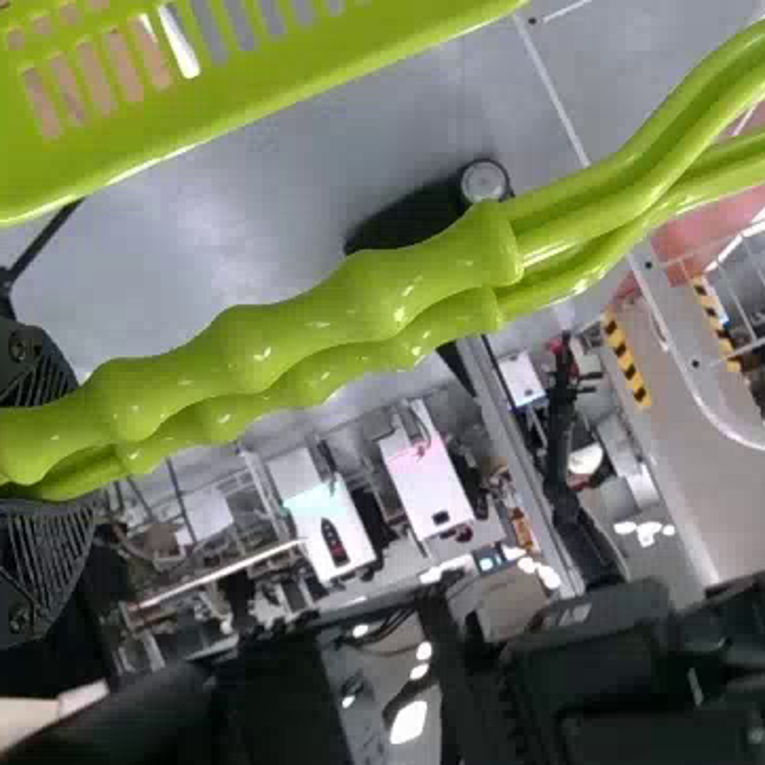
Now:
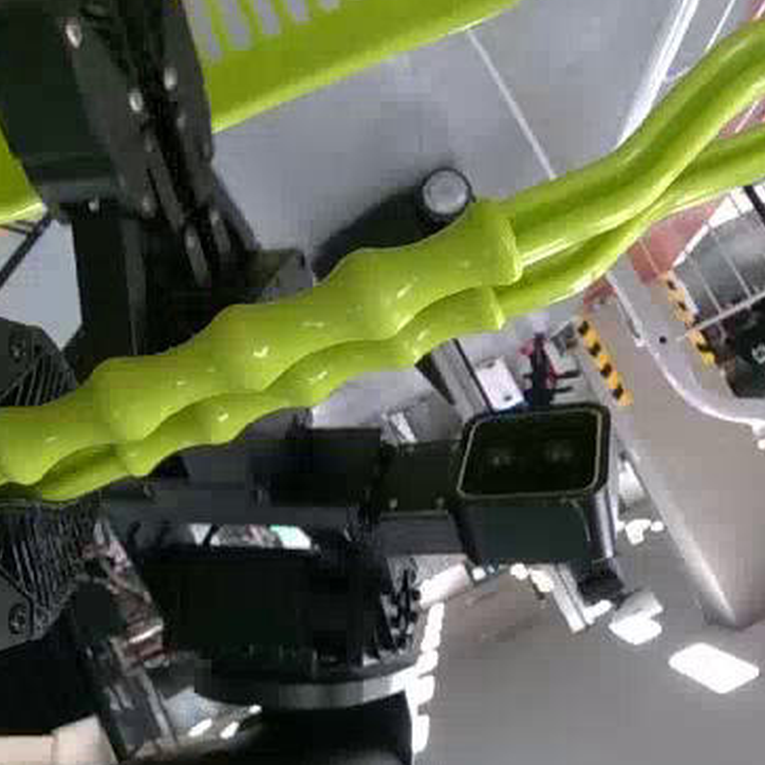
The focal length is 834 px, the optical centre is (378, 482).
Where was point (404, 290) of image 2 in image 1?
moved
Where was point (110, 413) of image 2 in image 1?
moved
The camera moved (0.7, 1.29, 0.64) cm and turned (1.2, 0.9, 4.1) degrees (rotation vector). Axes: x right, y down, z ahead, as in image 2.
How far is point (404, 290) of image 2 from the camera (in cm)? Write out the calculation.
In image 1: it moved, so can't triangulate
Depth: about 12.4 cm
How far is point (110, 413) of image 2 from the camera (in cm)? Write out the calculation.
In image 1: it moved, so can't triangulate
Depth: about 13.3 cm
